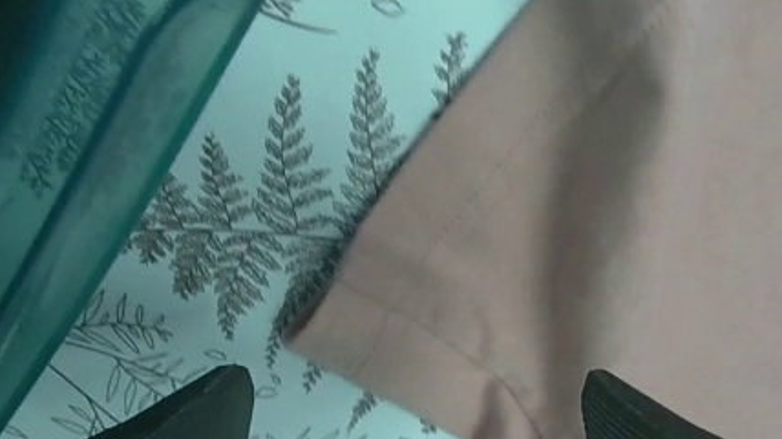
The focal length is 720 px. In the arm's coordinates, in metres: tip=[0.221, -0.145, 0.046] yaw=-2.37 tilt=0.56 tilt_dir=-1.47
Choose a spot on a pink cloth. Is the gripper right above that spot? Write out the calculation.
Pink cloth: at (717, 182)
Going straight down, the gripper lands at: (361, 315)
Error right in the image ~ 0.102 m
Error up in the image ~ 0.026 m
Image right, in the arm's axes = (cos(yaw), sin(yaw)) = (cos(-2.37), sin(-2.37)) = (-0.717, -0.697)
Image up, in the arm's axes = (-sin(yaw), cos(yaw)) = (0.697, -0.717)
Move = error right * image right + error up * image up = 0.102 * (-0.717, -0.697) + 0.026 * (0.697, -0.717) = (-0.055, -0.090) m
Target = tip + move = (0.221, -0.145) + (-0.055, -0.090) = (0.166, -0.235) m
Length of the move = sqrt((-0.055)**2 + (-0.090)**2) = 0.105 m
Lined up (within 0.02 m)? 0.105 >= 0.02, so no
